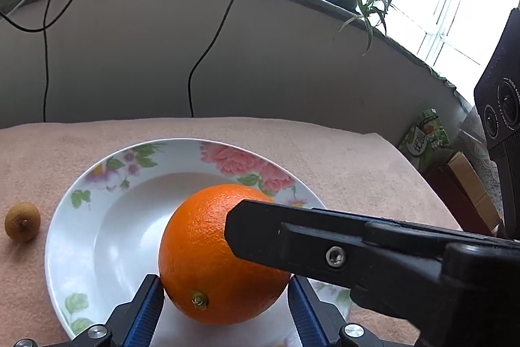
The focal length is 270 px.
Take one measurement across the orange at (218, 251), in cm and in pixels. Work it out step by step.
Physical span ≈ 5.9 cm
Edge pixels: (204, 189), (236, 323)
Apparent span = √((236 - 204)² + (323 - 189)²) = 138 px
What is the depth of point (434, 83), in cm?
53.8
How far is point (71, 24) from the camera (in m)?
0.249
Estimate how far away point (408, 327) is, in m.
0.158
